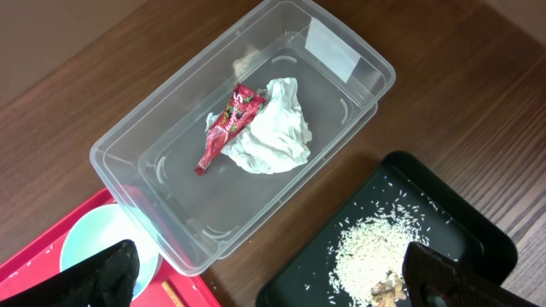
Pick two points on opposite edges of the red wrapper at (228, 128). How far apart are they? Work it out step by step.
True size ≈ 13.9 cm
Edge pixels: (199, 175), (252, 90)
Apparent size = √((252 - 199)² + (175 - 90)²) = 100 px
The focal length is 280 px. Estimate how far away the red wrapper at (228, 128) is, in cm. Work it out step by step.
Distance = focal length · true size / apparent size = 280 · 13.9 / 100 = 38.9 cm
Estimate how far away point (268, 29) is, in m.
0.384
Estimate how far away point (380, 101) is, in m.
0.417
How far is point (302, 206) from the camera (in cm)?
38.2
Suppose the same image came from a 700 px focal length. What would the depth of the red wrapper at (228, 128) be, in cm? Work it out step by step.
Distance = focal length · true size / apparent size = 700 · 13.9 / 100 = 97.3 cm
